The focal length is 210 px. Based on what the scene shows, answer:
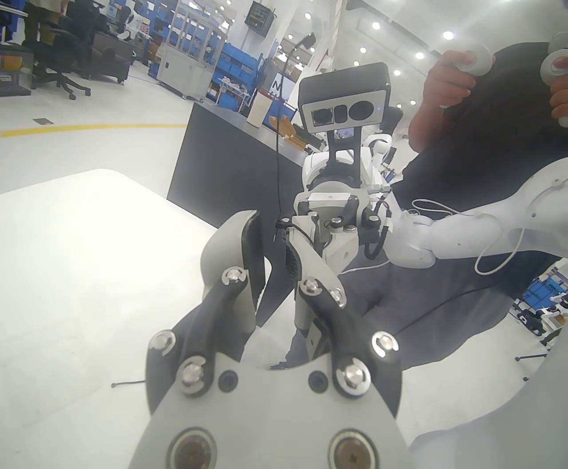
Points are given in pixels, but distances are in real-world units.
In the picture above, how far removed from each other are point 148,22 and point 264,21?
8.383ft

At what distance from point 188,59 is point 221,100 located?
3.539ft

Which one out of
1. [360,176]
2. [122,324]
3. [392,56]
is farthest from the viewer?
[392,56]

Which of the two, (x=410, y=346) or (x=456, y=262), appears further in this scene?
(x=410, y=346)

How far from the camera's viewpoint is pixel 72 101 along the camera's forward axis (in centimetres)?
216.1

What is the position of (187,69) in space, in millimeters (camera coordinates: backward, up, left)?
(-4358, 3504, 1896)

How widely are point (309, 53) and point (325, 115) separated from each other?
7383 millimetres

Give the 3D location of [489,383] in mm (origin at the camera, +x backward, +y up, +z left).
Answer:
(-2083, -1638, -2340)

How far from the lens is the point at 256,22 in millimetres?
4603

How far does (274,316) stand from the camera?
1396 millimetres

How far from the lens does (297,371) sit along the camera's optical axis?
6.1 cm

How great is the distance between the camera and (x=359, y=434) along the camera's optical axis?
0.049 meters

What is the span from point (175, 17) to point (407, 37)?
5389mm

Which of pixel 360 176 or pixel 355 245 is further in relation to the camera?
pixel 360 176

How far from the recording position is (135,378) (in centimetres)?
29.3

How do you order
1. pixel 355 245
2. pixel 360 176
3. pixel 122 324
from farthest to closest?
pixel 122 324 → pixel 360 176 → pixel 355 245

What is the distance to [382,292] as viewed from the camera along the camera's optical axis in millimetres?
576

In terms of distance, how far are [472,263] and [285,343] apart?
3.629 feet

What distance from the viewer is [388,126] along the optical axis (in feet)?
6.560

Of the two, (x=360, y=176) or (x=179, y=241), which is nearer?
(x=360, y=176)

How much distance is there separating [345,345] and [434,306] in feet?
1.815

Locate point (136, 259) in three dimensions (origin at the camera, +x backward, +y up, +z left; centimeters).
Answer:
(-44.5, -5.3, 29.9)

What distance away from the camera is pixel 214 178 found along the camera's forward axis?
2.814 feet
